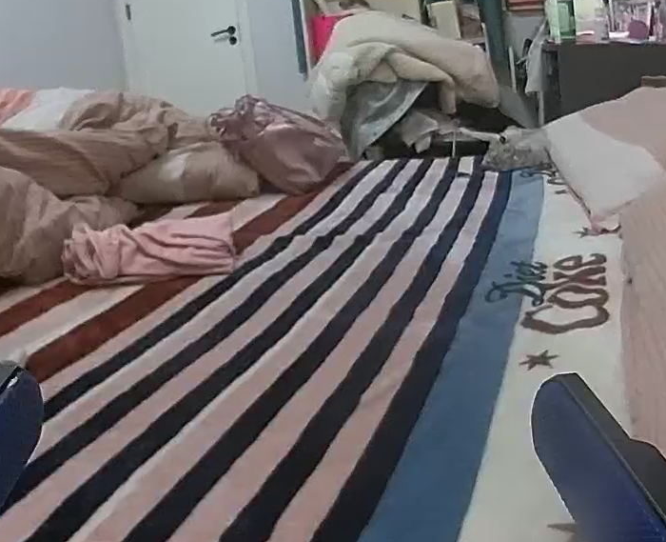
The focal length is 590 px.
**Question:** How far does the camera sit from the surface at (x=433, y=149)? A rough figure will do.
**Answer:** 207 cm

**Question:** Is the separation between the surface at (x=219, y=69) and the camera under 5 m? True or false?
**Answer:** true

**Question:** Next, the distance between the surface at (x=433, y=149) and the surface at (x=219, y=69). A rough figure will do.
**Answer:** 192 cm

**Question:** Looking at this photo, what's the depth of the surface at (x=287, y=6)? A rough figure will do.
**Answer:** 317 cm

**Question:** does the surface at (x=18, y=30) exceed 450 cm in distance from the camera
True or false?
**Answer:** false

